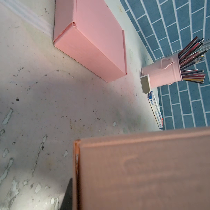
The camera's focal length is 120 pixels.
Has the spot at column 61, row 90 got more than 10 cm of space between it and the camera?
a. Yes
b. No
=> a
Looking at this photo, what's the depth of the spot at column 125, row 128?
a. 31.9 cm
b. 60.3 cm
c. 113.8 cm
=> a
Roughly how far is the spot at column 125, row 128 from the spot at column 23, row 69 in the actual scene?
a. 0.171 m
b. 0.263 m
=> b
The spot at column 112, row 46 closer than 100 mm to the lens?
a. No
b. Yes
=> a
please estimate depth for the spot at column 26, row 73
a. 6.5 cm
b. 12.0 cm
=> b
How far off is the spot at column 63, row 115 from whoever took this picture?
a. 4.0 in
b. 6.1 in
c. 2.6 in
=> b
